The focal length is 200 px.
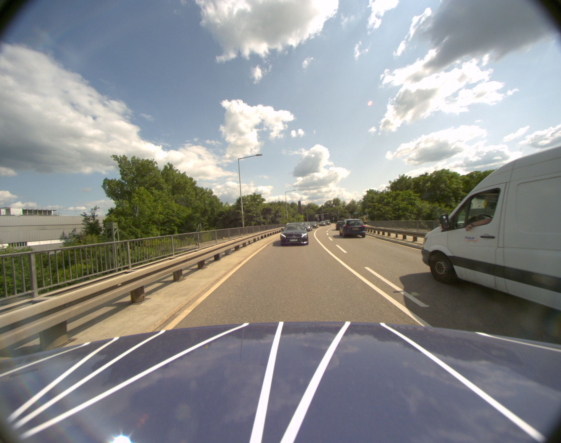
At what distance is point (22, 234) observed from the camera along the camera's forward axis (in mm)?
66248

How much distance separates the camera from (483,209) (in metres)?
3.68

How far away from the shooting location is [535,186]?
113 inches

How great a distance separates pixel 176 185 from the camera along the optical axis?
68.0 metres

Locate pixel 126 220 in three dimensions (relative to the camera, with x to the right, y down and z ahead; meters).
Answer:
(-30.20, -0.54, 38.33)

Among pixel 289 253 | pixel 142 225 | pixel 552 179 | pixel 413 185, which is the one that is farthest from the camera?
pixel 413 185

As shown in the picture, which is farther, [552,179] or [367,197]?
[367,197]

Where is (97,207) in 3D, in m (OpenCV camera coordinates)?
(-58.28, -5.16, 62.18)

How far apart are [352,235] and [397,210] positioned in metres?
44.7

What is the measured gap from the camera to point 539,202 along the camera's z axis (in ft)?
9.18

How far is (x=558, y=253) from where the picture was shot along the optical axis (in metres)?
2.56

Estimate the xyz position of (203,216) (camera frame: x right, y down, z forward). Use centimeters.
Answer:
(-2103, -196, 5345)

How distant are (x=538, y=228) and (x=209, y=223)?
57988mm

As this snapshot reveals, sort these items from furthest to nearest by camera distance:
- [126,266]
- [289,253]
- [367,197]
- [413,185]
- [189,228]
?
[413,185] → [367,197] → [189,228] → [289,253] → [126,266]

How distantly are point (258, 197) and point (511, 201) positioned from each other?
147 ft

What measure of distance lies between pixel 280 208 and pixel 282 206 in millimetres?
1308

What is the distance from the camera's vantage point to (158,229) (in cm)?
4742

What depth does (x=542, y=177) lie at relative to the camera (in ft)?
9.25

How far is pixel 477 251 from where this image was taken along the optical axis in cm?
367

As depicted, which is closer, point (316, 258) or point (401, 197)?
point (316, 258)

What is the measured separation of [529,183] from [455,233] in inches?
50.3

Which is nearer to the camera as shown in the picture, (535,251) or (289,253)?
(535,251)

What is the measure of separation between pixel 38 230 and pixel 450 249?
111 m
